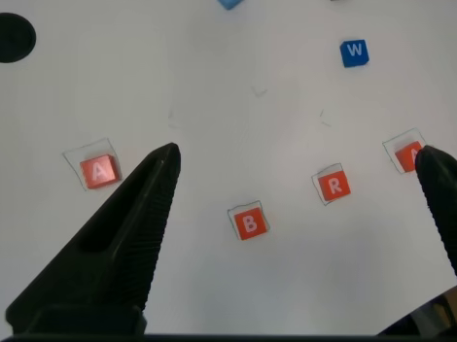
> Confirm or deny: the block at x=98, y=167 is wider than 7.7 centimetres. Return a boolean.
false
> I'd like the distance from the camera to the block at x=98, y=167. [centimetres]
33.0
